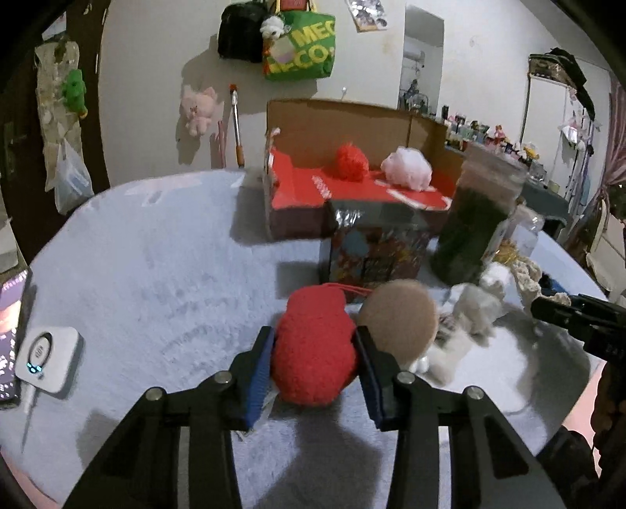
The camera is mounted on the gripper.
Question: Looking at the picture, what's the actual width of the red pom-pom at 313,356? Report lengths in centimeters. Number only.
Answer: 3.5

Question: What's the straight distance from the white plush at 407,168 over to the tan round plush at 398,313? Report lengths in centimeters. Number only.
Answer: 32.8

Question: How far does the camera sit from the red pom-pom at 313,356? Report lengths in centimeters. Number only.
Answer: 9.5

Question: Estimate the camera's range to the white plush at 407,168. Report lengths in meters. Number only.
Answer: 0.363

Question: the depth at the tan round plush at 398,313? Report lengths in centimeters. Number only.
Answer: 12.9

